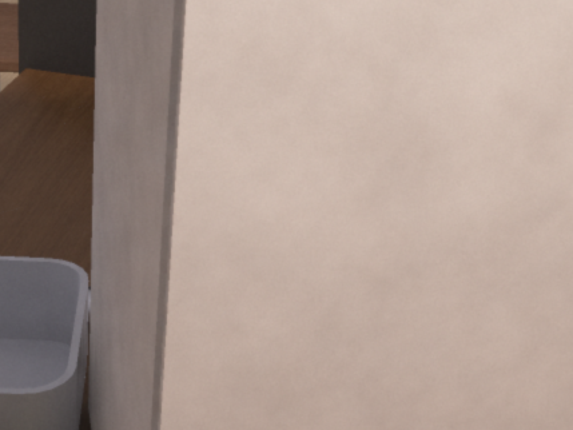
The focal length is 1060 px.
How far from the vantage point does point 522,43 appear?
1.563ft

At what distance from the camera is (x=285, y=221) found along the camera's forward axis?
0.49m

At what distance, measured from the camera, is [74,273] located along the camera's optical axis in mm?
963

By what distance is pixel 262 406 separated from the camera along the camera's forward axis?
1.752ft

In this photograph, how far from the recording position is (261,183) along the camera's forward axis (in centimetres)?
47.6

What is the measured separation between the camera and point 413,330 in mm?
535

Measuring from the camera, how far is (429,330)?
0.54 metres

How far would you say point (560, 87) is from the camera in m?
0.49

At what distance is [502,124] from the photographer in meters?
0.49

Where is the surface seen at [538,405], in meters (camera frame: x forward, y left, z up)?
(0.580, -0.138, -0.104)
